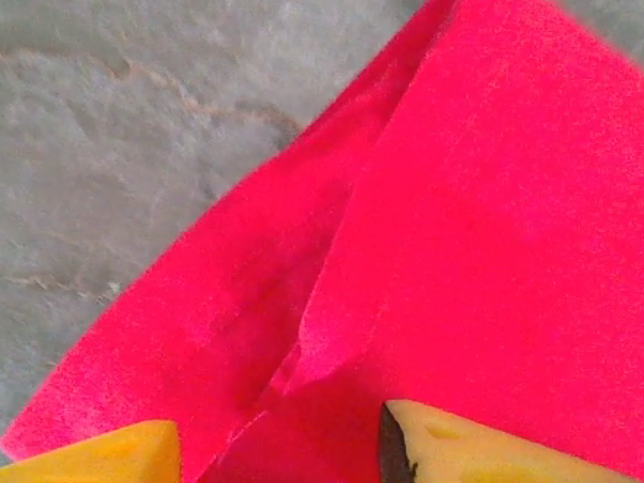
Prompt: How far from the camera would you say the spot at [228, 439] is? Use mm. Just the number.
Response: 135

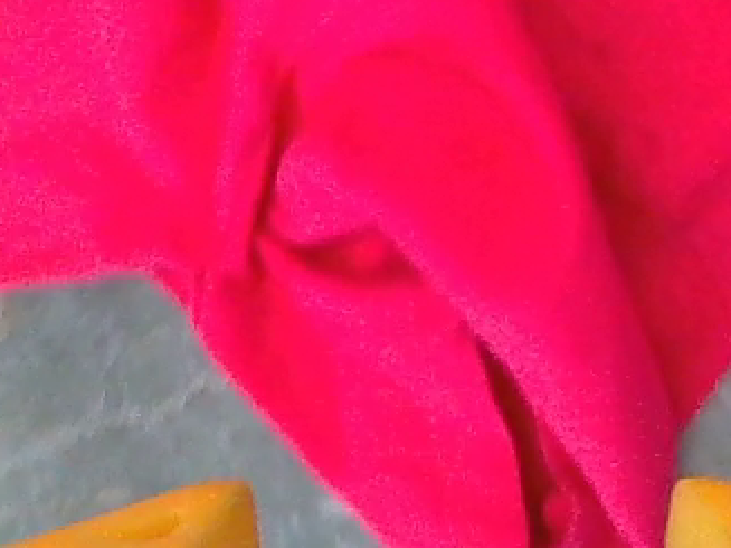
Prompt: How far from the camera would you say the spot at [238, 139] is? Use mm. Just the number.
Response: 253

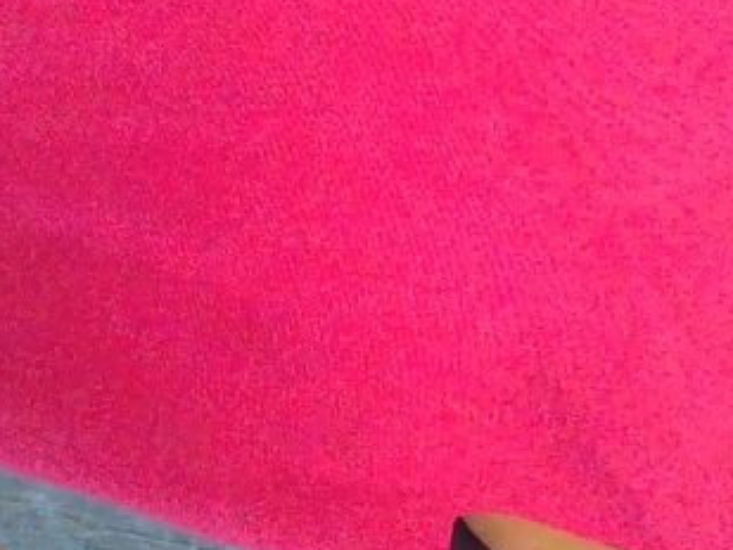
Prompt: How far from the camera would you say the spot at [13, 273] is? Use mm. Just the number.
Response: 120

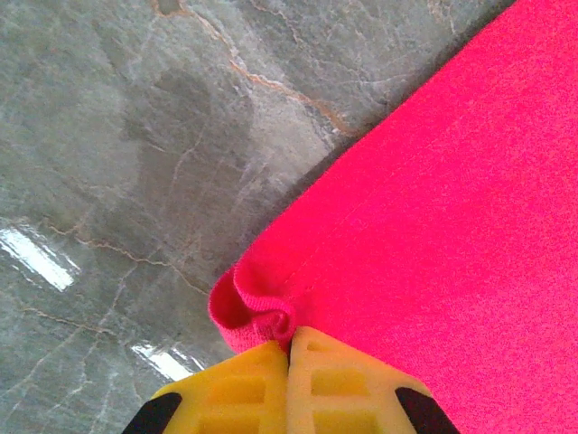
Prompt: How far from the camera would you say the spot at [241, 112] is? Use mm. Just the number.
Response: 89

